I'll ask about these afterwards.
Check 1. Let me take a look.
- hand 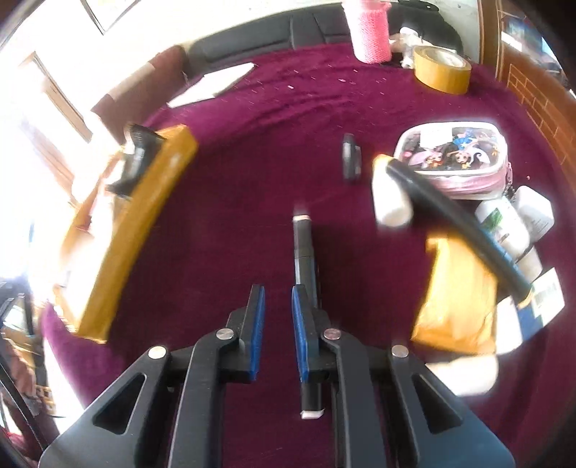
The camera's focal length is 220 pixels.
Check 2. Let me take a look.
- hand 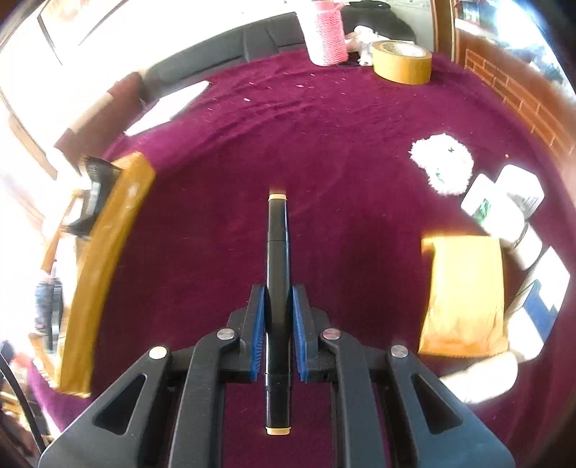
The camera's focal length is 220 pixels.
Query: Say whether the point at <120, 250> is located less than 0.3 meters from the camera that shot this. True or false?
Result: True.
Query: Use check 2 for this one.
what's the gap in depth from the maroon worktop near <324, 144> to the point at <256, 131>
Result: The point at <256, 131> is 0.045 meters farther back.
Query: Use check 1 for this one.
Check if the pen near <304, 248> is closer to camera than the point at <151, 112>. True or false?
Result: True.
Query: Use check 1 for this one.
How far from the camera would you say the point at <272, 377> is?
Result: About 0.130 meters from the camera.
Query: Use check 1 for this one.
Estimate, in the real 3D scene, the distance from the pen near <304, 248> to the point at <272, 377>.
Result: 0.094 meters or so.
